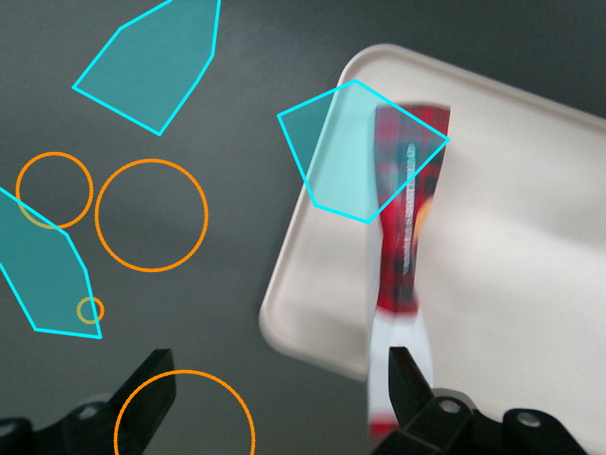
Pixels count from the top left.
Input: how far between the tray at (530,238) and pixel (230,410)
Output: approx. 12.2 inches
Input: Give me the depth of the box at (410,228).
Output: approx. 8.0 inches
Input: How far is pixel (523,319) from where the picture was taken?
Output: approx. 12.3 inches
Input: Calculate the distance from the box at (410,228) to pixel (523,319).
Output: approx. 7.3 inches
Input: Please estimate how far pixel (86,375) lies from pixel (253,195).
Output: approx. 9.5 inches
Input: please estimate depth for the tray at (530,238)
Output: approx. 11.8 inches
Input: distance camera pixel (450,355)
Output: approx. 12.7 inches
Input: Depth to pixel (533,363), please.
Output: approx. 12.6 inches
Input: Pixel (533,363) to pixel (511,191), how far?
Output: approx. 6.1 inches
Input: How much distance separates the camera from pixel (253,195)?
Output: approx. 12.2 inches
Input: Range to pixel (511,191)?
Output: approx. 11.5 inches
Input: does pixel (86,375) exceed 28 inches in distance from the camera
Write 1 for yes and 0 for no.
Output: 0
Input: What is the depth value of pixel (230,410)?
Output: approx. 13.8 inches
